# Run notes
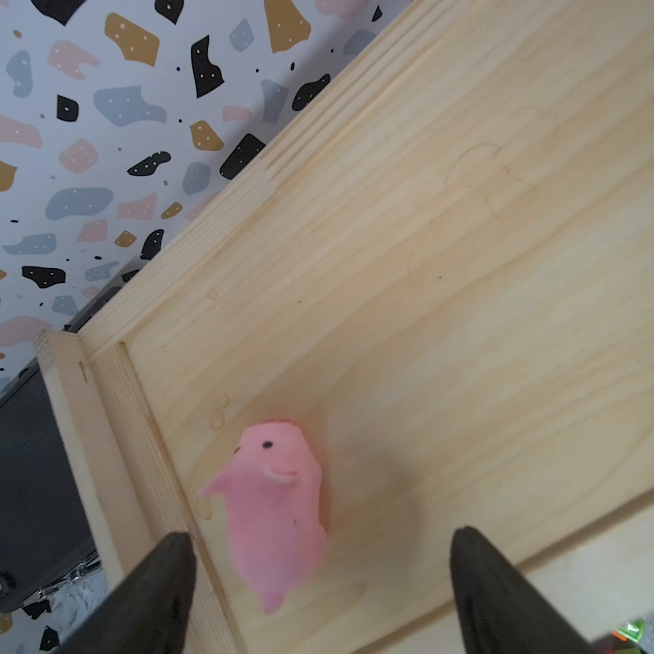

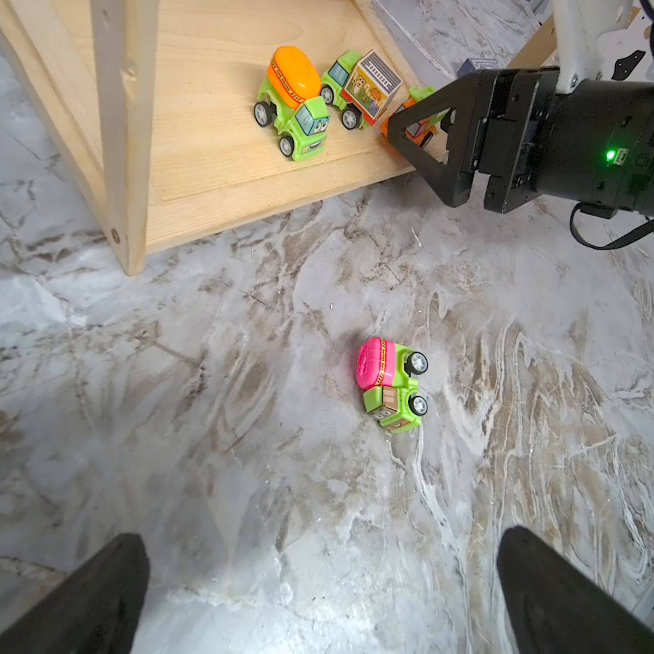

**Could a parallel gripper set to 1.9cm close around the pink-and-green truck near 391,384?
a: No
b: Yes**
a

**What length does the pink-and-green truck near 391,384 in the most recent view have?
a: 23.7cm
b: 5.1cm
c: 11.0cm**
b

